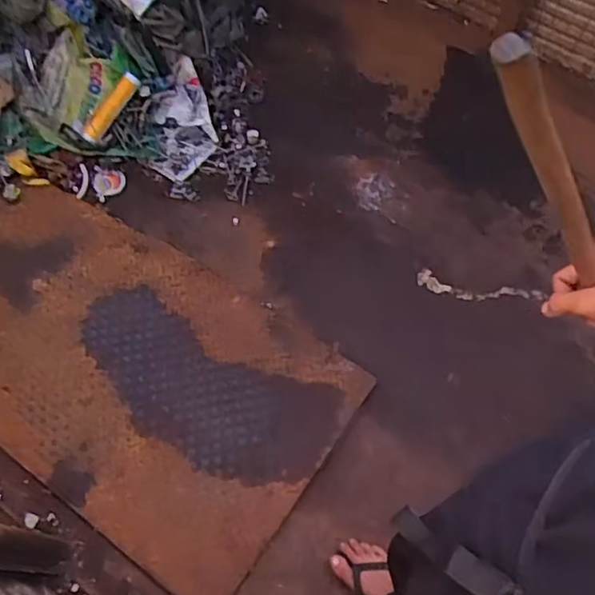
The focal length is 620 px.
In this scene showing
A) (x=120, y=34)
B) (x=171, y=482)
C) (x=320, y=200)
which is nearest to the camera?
(x=171, y=482)

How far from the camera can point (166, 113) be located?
1535 millimetres

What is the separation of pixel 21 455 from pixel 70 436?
0.10 m

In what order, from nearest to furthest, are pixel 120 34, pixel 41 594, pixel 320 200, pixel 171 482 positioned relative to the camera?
1. pixel 41 594
2. pixel 171 482
3. pixel 120 34
4. pixel 320 200

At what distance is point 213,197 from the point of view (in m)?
1.54

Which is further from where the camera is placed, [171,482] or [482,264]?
[482,264]

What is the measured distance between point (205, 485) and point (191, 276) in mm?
476

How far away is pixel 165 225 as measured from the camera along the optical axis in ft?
4.89

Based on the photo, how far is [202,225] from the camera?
1.51 meters

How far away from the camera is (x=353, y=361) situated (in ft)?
4.70

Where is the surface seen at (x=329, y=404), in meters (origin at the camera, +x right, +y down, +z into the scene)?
(0.070, 0.235, 1.362)

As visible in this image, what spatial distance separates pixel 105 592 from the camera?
1.17 m

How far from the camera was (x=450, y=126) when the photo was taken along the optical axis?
5.549 ft

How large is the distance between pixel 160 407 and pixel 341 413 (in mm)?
391

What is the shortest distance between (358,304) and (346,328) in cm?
7.1

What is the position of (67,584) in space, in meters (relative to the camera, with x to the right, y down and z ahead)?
(-0.423, 0.528, 1.138)

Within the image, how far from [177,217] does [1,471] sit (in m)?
0.68

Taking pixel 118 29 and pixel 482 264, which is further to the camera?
pixel 482 264

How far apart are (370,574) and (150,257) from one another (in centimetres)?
83.7

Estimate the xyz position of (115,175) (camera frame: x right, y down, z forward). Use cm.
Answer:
(-44.0, -29.5, 149.5)

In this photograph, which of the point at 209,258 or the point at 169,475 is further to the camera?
the point at 209,258

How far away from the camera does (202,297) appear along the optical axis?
1440 millimetres

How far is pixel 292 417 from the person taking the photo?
1351 mm
